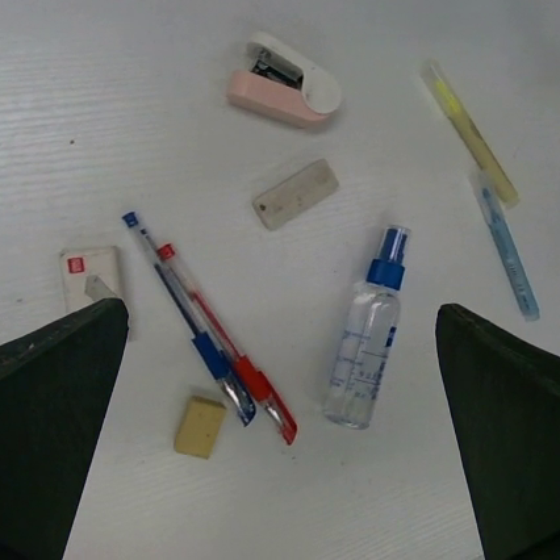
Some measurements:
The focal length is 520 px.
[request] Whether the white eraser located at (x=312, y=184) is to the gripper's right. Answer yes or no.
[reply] Yes.
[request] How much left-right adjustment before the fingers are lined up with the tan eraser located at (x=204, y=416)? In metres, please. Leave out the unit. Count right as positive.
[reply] -0.050
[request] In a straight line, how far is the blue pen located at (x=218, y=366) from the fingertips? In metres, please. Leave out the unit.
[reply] 0.178
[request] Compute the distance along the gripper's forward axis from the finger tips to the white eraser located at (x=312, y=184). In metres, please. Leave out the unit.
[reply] 0.156
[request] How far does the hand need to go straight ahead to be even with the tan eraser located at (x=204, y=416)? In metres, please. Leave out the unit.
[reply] 0.038
